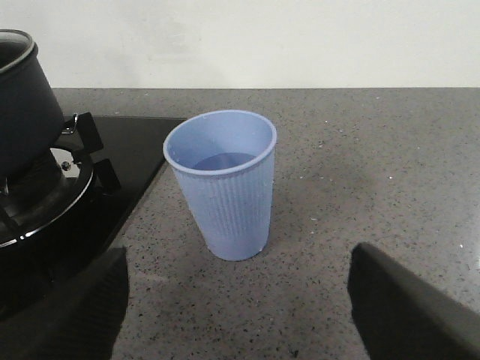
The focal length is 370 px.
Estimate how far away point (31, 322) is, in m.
0.071
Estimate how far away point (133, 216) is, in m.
0.368
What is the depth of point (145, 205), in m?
0.379
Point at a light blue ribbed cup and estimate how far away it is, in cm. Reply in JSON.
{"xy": [219, 153], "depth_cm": 30.8}
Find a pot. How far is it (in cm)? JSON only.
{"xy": [32, 120], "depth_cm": 33.3}
